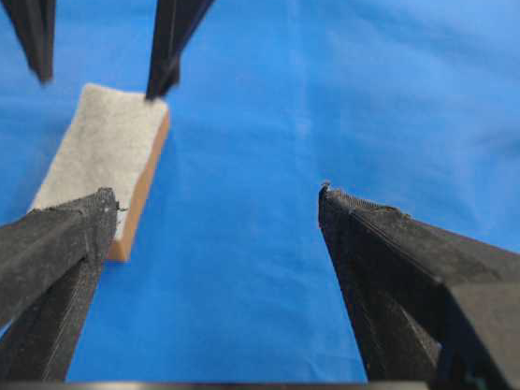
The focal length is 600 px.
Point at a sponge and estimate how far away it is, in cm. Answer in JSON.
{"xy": [115, 137], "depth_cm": 36.1}
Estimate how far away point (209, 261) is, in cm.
35.1
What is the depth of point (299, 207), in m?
0.376
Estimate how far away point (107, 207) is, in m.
0.156
